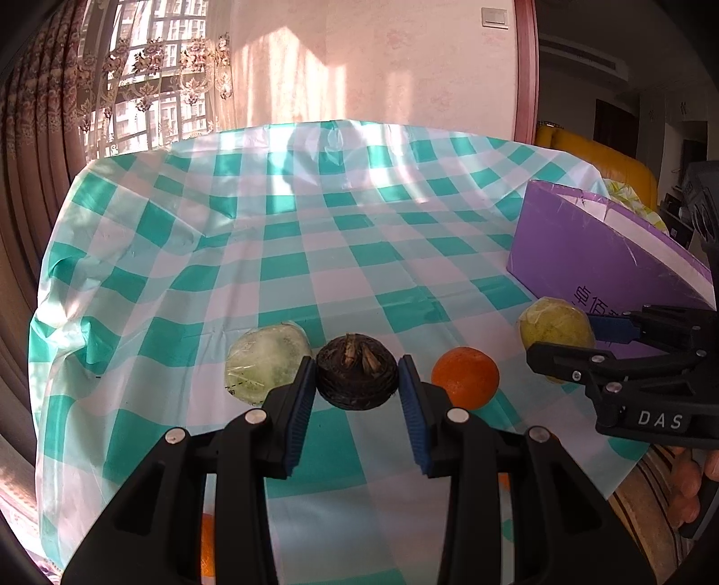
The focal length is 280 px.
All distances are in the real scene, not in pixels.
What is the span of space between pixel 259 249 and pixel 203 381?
215mm

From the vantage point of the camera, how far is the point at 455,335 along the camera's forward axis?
0.226 m

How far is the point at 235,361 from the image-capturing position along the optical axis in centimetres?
16.4

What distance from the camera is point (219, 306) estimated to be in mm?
255

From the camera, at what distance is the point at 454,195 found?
532mm

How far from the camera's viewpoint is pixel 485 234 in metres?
0.408

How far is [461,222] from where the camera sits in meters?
0.447

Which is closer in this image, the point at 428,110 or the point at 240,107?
the point at 428,110

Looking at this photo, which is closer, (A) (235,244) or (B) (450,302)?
(B) (450,302)

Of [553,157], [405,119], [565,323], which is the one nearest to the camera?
[565,323]

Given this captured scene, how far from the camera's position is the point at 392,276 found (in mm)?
301

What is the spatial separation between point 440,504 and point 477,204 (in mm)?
545

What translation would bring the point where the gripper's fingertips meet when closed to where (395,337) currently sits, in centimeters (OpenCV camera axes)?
(3.1, 0.0, 9.6)

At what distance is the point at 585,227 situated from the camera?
17.9 cm

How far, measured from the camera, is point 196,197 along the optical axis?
0.405 meters

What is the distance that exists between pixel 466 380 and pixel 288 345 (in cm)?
11.1

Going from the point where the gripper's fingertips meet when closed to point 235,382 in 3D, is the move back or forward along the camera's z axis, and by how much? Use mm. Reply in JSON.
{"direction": "forward", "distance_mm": 23}

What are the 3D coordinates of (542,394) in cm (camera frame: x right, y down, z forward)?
(14.2, 7.7, 16.9)

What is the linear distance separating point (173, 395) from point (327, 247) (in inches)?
10.13

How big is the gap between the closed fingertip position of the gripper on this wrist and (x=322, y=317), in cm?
12.1

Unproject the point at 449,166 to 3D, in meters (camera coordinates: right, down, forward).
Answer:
(0.211, -0.299, 0.571)

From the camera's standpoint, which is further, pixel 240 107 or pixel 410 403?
pixel 240 107

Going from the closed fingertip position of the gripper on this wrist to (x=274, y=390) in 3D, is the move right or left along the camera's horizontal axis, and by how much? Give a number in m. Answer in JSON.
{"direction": "left", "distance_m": 0.031}

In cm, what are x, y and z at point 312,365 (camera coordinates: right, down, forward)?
(-1.9, 2.9, 11.3)

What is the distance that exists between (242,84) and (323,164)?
845 millimetres

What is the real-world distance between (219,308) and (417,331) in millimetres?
192

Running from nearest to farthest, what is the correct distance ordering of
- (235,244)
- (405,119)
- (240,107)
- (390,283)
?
(390,283) → (235,244) → (405,119) → (240,107)
